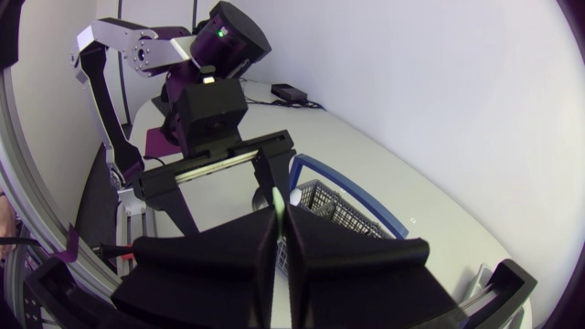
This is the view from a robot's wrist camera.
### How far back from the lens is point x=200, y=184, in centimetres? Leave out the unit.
54.3

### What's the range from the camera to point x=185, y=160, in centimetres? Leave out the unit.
16.3

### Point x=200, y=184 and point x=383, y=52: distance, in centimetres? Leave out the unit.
85.1

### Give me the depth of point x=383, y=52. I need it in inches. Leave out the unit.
28.8

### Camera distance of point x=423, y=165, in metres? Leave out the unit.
0.690

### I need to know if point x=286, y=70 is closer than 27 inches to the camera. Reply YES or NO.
NO

